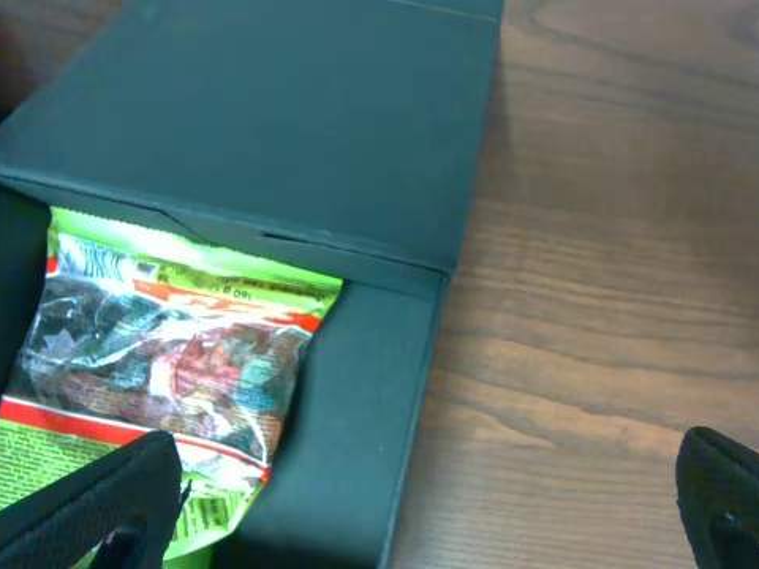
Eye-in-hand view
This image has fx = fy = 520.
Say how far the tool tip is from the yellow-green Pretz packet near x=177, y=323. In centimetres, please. 19.5 centimetres away.
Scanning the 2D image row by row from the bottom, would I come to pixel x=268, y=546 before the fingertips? Yes.
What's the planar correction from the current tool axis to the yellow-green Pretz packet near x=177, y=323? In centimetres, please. It's 11.9 centimetres to the left and 5.1 centimetres down in the gripper's frame.
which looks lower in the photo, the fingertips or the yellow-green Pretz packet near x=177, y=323 In the photo, the fingertips appear lower than the yellow-green Pretz packet near x=177, y=323.
